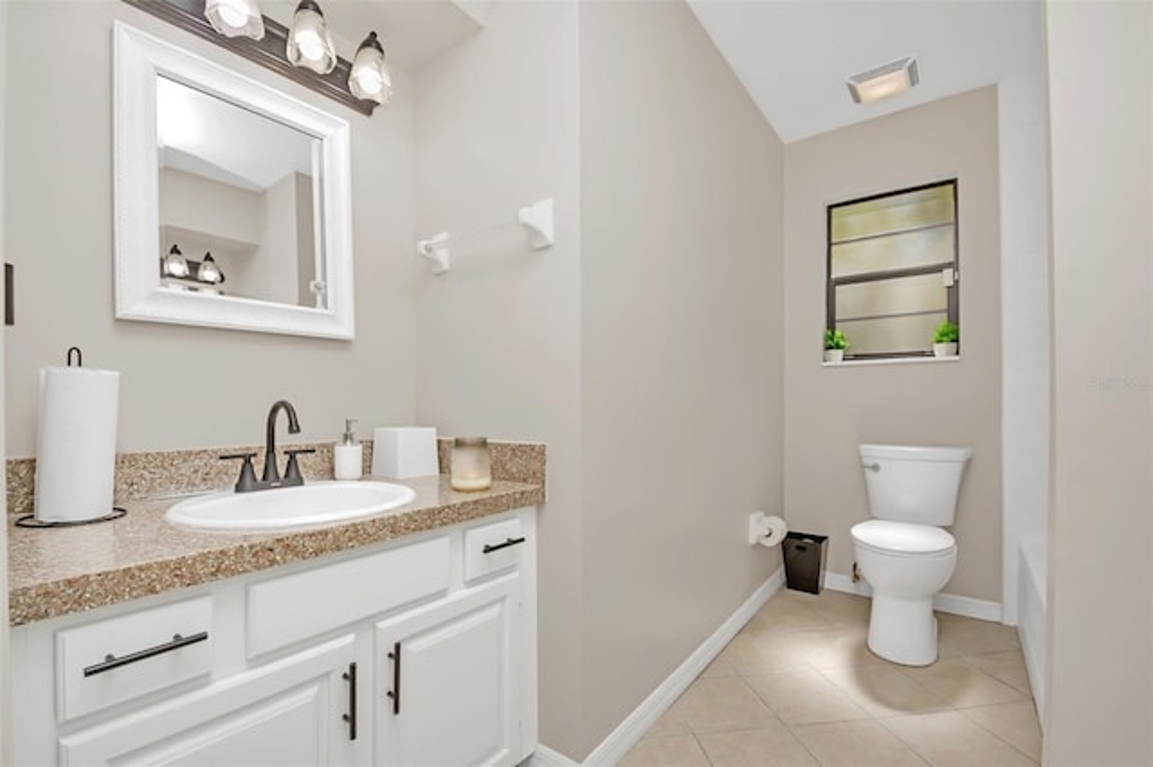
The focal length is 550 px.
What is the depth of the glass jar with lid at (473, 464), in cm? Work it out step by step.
Edge pixels: (470, 437), (470, 492)
True size: about 14.6 cm
Size in pixels = 492 - 437 = 55 px
Depth = focal length * true size / size in pixels = 550 * 14.6 / 55 = 146.0 cm
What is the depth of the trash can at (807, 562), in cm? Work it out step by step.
Edge pixels: (805, 532), (805, 592)
True size: about 31.1 cm
Size in pixels = 592 - 532 = 60 px
Depth = focal length * true size / size in pixels = 550 * 31.1 / 60 = 285.1 cm
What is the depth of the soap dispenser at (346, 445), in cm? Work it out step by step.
Edge pixels: (348, 418), (348, 480)
True size: about 18.3 cm
Size in pixels = 480 - 418 = 62 px
Depth = focal length * true size / size in pixels = 550 * 18.3 / 62 = 162.3 cm
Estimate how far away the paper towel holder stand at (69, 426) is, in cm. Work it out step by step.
Edge pixels: (72, 346), (71, 525)
True size: about 36.3 cm
Size in pixels = sqrt((72 - 71)^2 + (525 - 346)^2) = 179 px
Depth = focal length * true size / size in pixels = 550 * 36.3 / 179 = 111.5 cm
